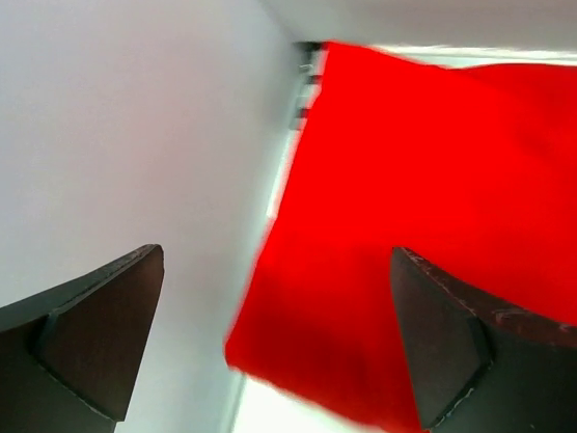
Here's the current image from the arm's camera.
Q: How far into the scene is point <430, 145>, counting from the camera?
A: 26.1 centimetres.
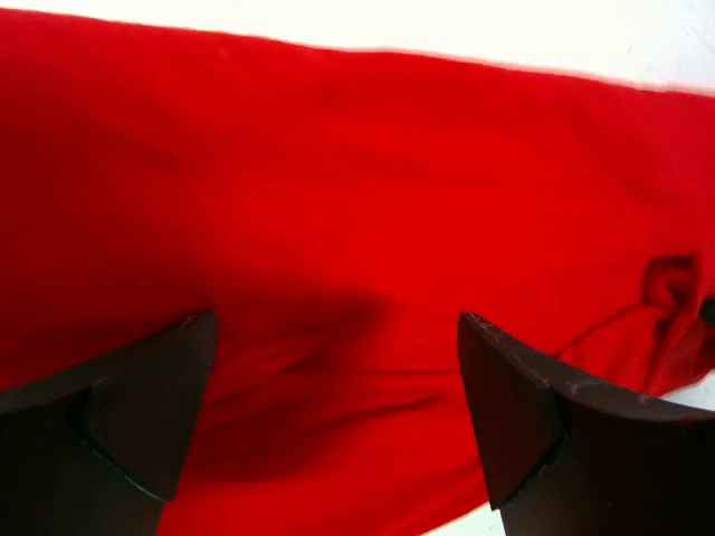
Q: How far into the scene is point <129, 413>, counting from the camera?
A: 9.4 centimetres.
